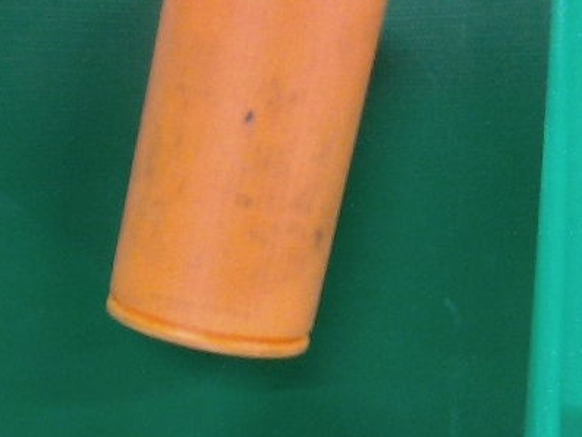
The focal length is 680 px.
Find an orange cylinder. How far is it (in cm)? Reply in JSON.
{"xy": [274, 6], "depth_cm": 12.9}
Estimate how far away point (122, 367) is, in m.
0.171
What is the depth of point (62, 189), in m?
0.165
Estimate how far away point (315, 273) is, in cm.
14.6
